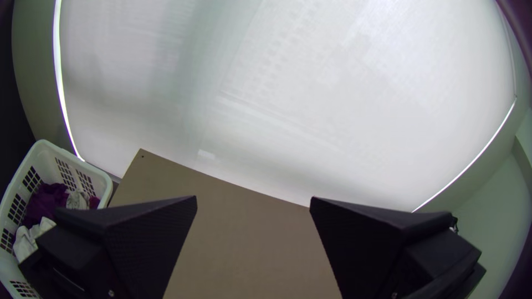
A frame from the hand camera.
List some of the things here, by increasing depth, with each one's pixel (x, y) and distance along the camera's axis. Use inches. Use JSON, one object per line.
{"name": "white roller blind", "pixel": [383, 103], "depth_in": 15.9}
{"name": "purple cloth", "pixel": [93, 202], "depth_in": 19.2}

